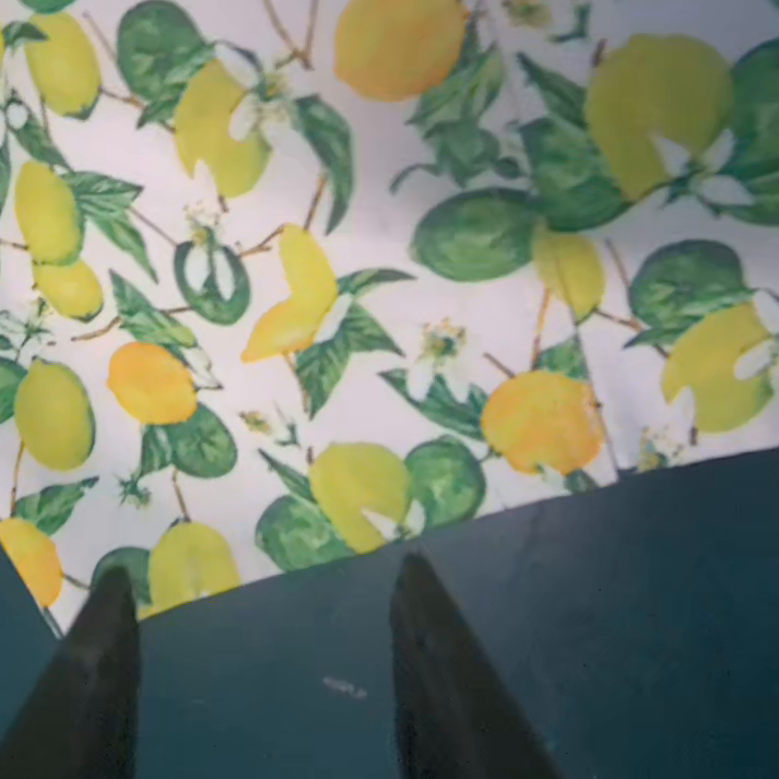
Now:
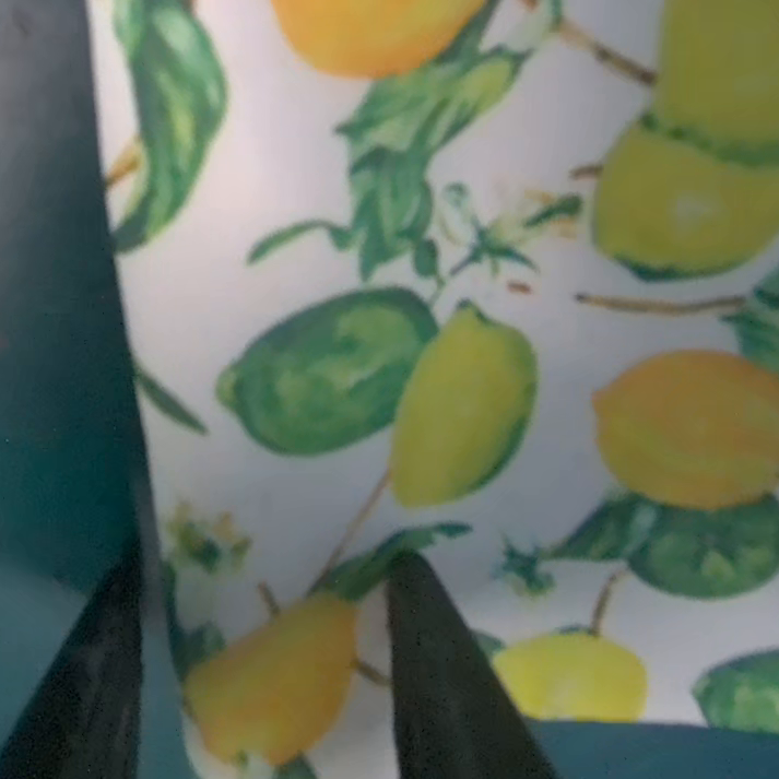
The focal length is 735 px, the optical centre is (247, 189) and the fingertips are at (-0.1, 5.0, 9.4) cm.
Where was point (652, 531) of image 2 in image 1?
[170, 442]
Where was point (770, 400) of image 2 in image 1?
[161, 356]
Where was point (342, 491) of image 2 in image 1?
[2, 450]
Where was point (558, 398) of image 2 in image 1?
[95, 388]
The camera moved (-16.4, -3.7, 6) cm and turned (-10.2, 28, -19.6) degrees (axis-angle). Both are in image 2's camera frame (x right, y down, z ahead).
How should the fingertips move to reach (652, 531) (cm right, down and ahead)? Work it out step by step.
Same point in image 1: (170, 442)
Lens distortion: small
Without the rotation = (170, 442) rotated by (10.2, -28, 19.6) degrees = (-308, 226)
Shift in x = -308 - 652 = -960 px
Pixels from centre = -308 - 247 = -555 px
Depth = (focal length * move right - pixels from centre * move ahead) / shift = (735 * (-16.4) - (-555) * 6) / (-960) = (-12054 - (-3330)) / (-960) = -8724 / (-960) = 9.1 cm
Right of the camera ~ 5.1 cm
Down from the camera ~ 4.0 cm
Offset = (right, down, depth) - fingertips = (5.1, 4.0, 9.1) - (-0.1, 5.0, 9.4) = (5.2, -1.0, -0.3) cm
Is that point where the fingertips would close? no
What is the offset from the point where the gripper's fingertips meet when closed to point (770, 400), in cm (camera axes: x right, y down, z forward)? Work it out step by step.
Same point in image 1: (161, 356)
Lens distortion: small
Without the rotation = (161, 356) rotated by (10.2, -28, 19.6) degrees = (-290, 128)
Shift in x = -290 - 770 = -1060 px
Pixels from centre = -290 - 247 = -537 px
Depth = (focal length * move right - pixels from centre * move ahead) / shift = (735 * (-16.4) - (-537) * 6) / (-1060) = (-12054 - (-3222)) / (-1060) = -8832 / (-1060) = 8.3 cm
Right of the camera = (x - centre x) * depth / focal length = (770 - 247) * 8.3 / 735 = 5.9 cm
Down from the camera = (y - centre y) * depth / focal length = (400 - 189) * 8.3 / 735 = 2.4 cm
Offset = (right, down, depth) - fingertips = (5.9, 2.4, 8.3) - (-0.1, 5.0, 9.4) = (6.0, -2.6, -1.1) cm
Is that point where the fingertips would close? no
